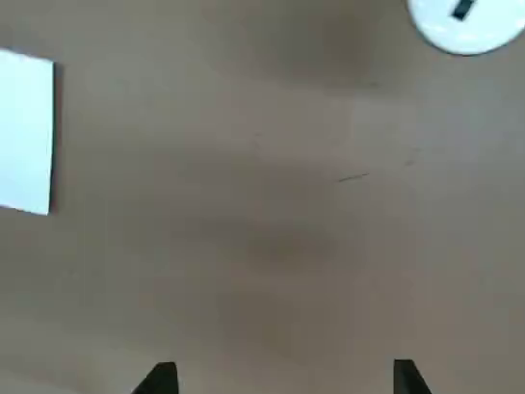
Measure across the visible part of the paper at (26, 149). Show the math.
Actual size ~ 21.5 cm
Edge pixels: (26, 56), (26, 210)
Size in pixels = 210 - 56 = 154 px
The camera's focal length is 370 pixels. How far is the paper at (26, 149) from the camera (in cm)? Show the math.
Depth = focal length * actual size / size in pixels = 370 * 21.5 / 154 = 51.7 cm
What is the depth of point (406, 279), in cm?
48.7
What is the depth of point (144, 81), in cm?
48.3
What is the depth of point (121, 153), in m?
0.511
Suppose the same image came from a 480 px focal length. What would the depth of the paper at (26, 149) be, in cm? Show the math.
Depth = focal length * actual size / size in pixels = 480 * 21.5 / 154 = 67.0 cm
